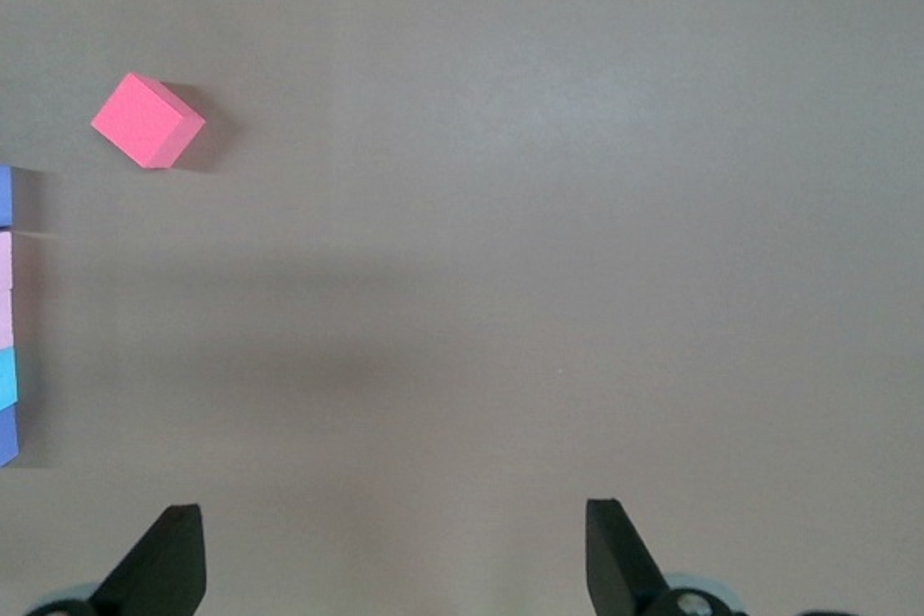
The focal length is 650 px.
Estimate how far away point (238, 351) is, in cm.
67.1
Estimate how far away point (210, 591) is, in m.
0.72
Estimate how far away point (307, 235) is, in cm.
65.2
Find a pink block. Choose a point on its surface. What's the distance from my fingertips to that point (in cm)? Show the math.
Where the fingertips would meet: at (395, 512), depth ≈ 16.4 cm
Pink block: at (141, 118), depth ≈ 57.3 cm
Ahead = object depth - fingertip depth = 57.3 - 16.4 = 40.9 cm
Right of the fingertips ≈ -25.2 cm
Down from the fingertips ≈ -20.0 cm
Distance = √(ahead² + right² + down²) = √(40.9² + (-25.2)² + (-20.0)²) = 52.0 cm
